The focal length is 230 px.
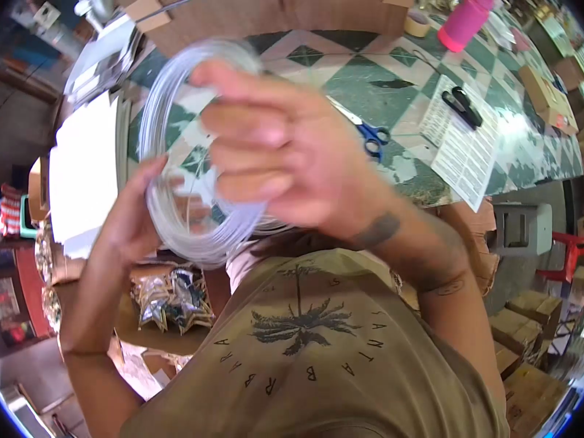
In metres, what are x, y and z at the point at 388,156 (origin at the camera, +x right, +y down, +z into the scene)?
(0.192, -0.122, 0.405)

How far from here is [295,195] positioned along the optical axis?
0.146 metres

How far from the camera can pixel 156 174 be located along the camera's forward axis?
0.202 metres

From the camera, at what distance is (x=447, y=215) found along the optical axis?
93.5 centimetres

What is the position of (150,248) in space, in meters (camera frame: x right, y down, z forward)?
(-0.168, 0.036, 0.229)

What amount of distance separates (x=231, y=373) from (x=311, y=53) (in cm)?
59.3

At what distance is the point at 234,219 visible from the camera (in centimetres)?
13.5

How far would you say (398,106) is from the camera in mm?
406

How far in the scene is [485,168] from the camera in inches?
15.13

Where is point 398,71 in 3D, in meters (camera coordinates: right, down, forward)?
(0.252, -0.346, 0.402)

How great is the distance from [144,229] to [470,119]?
65.6cm

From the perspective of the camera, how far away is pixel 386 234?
181 mm

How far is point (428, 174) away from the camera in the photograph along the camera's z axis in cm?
39.8

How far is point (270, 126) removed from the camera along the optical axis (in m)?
0.105
